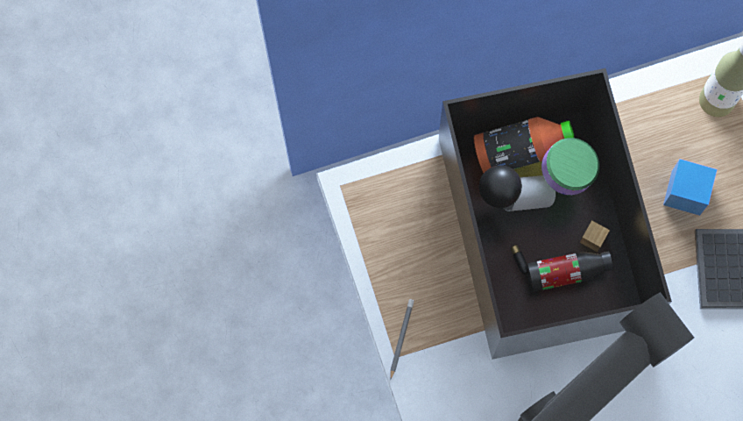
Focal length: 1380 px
camera range to the bottle located at (520, 143) (cm) = 217
the plug located at (520, 260) camera range (cm) = 221
the can located at (570, 166) distance from viewpoint (cm) = 213
the can located at (570, 166) to pixel (495, 85) straight line (cm) = 79
depth at pixel (583, 119) (cm) = 229
pixel (456, 176) vs pixel (61, 346) nearer = pixel (456, 176)
pixel (484, 127) distance from viewpoint (cm) = 227
